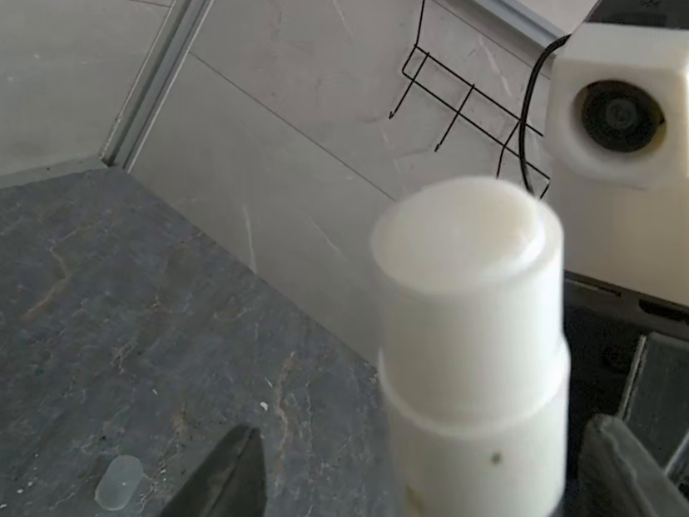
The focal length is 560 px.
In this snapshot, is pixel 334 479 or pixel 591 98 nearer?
pixel 591 98

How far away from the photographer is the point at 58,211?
0.717m

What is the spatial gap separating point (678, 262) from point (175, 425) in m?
0.509

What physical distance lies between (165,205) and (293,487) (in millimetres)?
428

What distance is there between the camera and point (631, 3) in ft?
0.404

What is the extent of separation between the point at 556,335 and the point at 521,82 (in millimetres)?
690

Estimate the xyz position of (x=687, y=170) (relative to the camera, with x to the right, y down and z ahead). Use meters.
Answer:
(0.081, -0.019, 0.120)

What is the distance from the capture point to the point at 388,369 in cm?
7.2

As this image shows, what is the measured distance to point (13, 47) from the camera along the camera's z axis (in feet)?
2.055

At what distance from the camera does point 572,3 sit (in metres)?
0.638

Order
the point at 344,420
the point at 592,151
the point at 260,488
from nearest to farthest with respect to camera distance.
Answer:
1. the point at 260,488
2. the point at 592,151
3. the point at 344,420

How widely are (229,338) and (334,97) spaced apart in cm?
32.8

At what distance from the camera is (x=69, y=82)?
731mm

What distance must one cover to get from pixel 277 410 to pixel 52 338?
0.225 m

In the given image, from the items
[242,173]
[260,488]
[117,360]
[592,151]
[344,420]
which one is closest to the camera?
[260,488]

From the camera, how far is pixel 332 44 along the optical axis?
2.503 feet

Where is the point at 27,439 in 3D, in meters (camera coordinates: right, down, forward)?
(-0.235, 0.121, 0.501)

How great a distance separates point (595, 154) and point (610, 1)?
3.8 centimetres

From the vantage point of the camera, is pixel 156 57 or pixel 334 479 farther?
pixel 156 57

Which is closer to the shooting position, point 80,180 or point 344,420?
point 344,420

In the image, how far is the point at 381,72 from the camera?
75.0cm

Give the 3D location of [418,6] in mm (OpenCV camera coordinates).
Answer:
(101, -320, 706)

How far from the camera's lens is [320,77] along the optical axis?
2.566 ft
